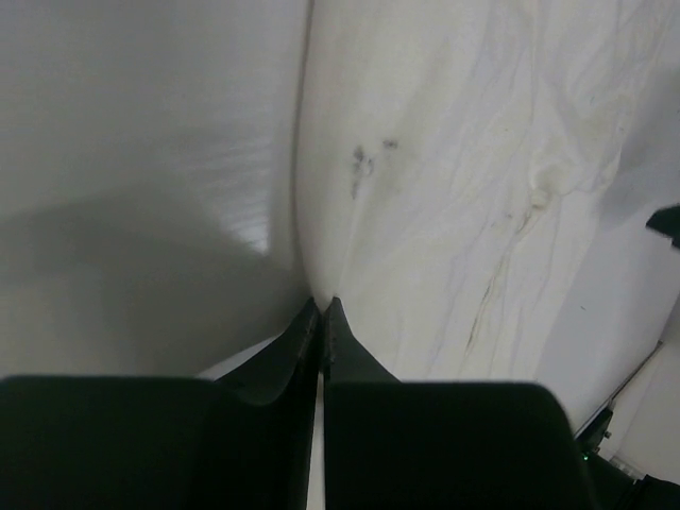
What's the z-distance of the spot at 133,50 from the camera, in cm? Tell me briefly.

8.6 cm or so.

is the camera less than 8 cm away from the spot at 375,340

no

Using depth, how far is the spot at 215,90 from the spot at 379,316, in cm? Tell me briefly.

I'd say 10.6 cm.

How far back from the lens is the spot at 580,140, in cm? Tell me briefly.

It's roughly 22.8 cm from the lens.

does the camera sit more than 20 cm from the spot at 215,90

no

whats closer to the camera the spot at 238,259 or the spot at 379,316
Tell me briefly.

The nearer one is the spot at 238,259.

Tell me the distance between the spot at 618,364 and the spot at 375,340. I need it in cm. Tell me briefly.

They're about 50.4 cm apart.

